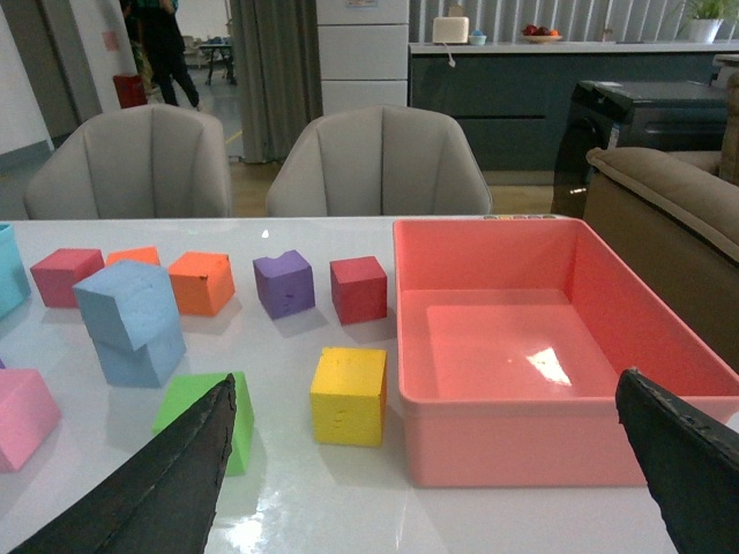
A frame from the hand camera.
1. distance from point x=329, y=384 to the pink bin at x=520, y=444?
About 15.8 centimetres.
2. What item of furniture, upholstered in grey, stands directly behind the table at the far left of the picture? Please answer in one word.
Chair
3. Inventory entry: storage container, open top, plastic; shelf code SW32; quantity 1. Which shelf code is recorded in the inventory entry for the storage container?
The recorded shelf code is SW32.
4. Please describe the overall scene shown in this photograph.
A glossy white table holds an assortment of colourful blocks beside an open, empty container, with two dark gripper fingers reaching in from the lower edge. Behind the table are two grey upholstered chairs and a brown padded seat, and further back there are dark cabinets, a counter and a curtain. A person is partly visible in the background at the upper left.
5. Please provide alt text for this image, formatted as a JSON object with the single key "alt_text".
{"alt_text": "Colourful blocks and an empty coral bin on a glossy white table, viewed between two dark gripper fingers, with grey chairs behind."}
